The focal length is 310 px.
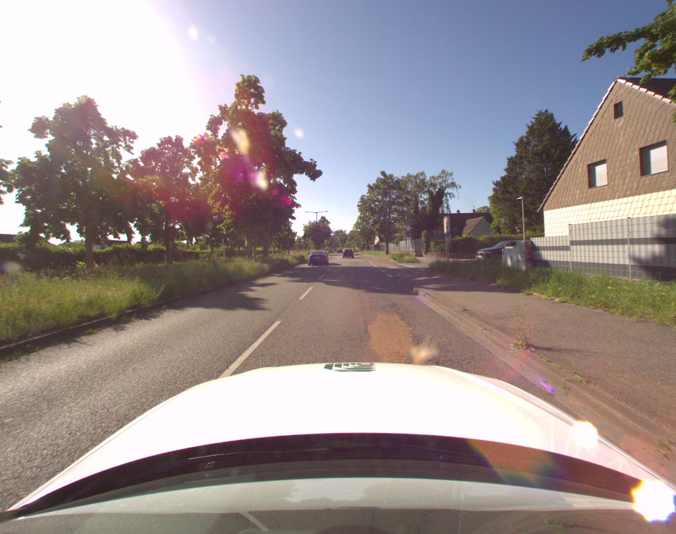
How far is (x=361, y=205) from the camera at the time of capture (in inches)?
1660

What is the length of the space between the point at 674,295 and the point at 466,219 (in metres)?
62.2

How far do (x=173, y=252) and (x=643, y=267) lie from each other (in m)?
48.2

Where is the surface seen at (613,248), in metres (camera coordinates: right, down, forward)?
(9.00, -0.61, 9.85)

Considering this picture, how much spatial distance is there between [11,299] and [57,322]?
1524 millimetres

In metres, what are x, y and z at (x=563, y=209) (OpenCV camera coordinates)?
(11.56, -2.91, 15.39)

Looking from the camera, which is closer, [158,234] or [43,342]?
[43,342]

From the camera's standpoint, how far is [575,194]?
47.7 feet

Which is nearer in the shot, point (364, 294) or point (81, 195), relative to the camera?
point (364, 294)

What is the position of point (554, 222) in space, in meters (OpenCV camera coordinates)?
(11.53, -2.36, 16.08)

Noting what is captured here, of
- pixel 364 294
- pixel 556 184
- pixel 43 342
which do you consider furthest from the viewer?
pixel 556 184

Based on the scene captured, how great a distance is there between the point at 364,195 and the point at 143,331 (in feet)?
122

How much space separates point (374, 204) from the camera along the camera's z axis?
40056 mm

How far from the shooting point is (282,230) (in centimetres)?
2806

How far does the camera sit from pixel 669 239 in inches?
317

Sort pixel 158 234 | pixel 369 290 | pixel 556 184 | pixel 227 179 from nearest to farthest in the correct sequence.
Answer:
pixel 369 290 < pixel 556 184 < pixel 227 179 < pixel 158 234

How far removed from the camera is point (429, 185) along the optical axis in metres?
55.8

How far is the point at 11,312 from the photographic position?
19.4 ft

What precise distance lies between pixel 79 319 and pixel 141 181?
27515mm

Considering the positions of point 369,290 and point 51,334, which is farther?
point 369,290

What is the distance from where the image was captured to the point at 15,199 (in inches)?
927

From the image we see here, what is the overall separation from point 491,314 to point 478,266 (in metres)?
7.75

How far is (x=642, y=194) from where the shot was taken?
1161 centimetres
